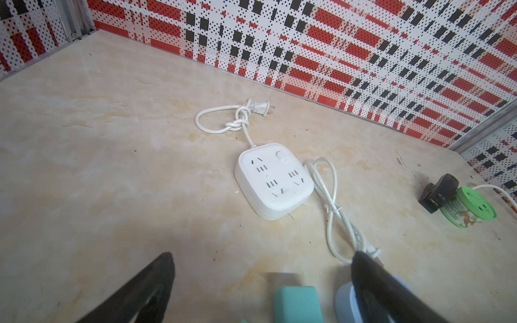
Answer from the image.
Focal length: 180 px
Input: Is the white power strip seen at (275, 182) located on the left relative to the gripper in this image?
Output: No.
Input: Robot self-check: advance 10 centimetres in gripper direction; still short of the white power strip seen at (275, 182)?
Output: Yes.
